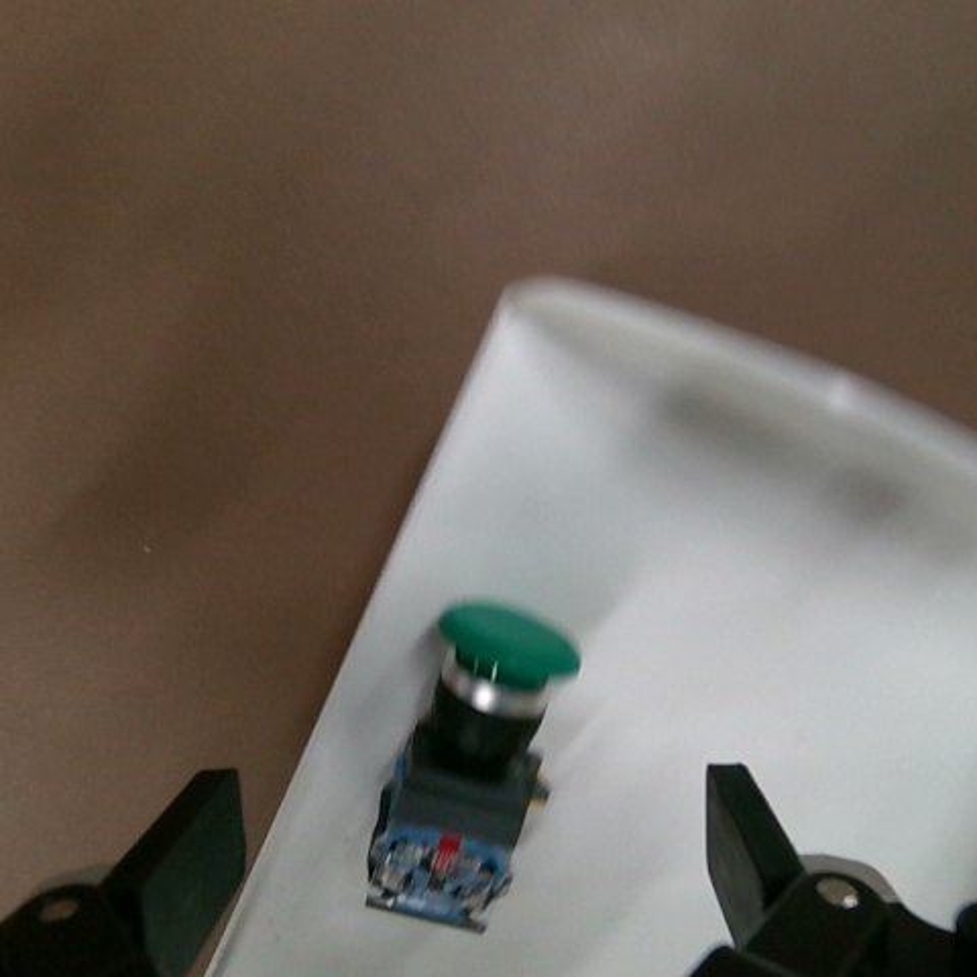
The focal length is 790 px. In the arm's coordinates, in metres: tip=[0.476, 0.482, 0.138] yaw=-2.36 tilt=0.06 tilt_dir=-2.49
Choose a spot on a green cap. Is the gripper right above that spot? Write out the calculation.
Green cap: at (505, 646)
Going straight down, the gripper lands at: (471, 647)
Offset right in the picture: about 0.011 m
Offset up in the picture: about 0.000 m
Picture right, in the arm's axes = (cos(yaw), sin(yaw)) = (cos(-2.36), sin(-2.36)) = (-0.710, -0.704)
Picture up, in the arm's axes = (-sin(yaw), cos(yaw)) = (0.704, -0.710)
Move = offset right * picture right + offset up * picture up = 0.011 * (-0.710, -0.704) + 0.000 * (0.704, -0.710) = (-0.008, -0.008) m
New position = tip + move = (0.476, 0.482) + (-0.008, -0.008) = (0.468, 0.474) m
Distance to move = sqrt((-0.008)^2 + (-0.008)^2) = 0.011 m
Lined up (within 0.02 m)? 0.011 < 0.02, so yes
